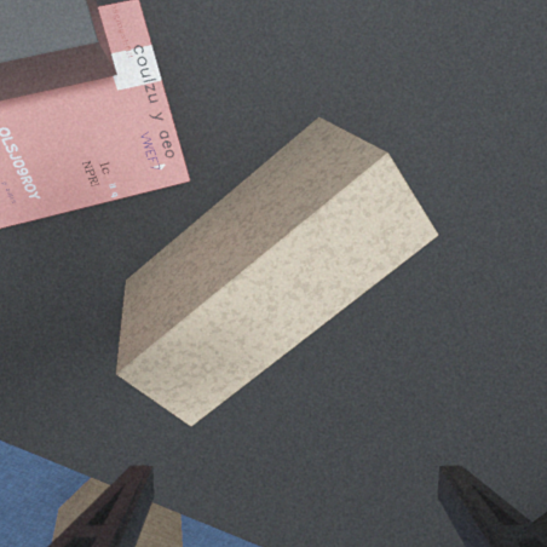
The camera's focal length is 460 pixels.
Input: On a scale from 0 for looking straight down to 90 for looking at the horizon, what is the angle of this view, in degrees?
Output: 31
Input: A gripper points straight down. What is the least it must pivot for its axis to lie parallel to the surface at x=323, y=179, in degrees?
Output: 0
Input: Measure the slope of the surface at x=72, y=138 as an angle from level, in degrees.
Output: 0
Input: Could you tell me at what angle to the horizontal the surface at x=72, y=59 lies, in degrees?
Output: 67
